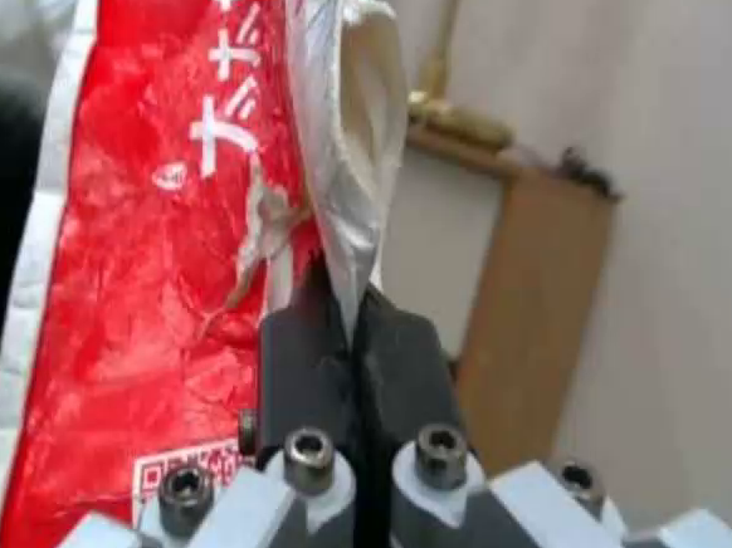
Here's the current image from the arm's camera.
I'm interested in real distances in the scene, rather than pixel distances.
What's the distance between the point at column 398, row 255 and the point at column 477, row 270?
9.8 cm

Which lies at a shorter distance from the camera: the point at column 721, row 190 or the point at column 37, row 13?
The point at column 37, row 13

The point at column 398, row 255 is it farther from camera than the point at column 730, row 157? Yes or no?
No

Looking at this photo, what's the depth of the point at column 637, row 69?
91.3 cm

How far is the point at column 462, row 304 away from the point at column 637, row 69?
43.6 cm

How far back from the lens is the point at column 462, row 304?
66.7 cm

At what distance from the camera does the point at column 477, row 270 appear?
65.8 cm

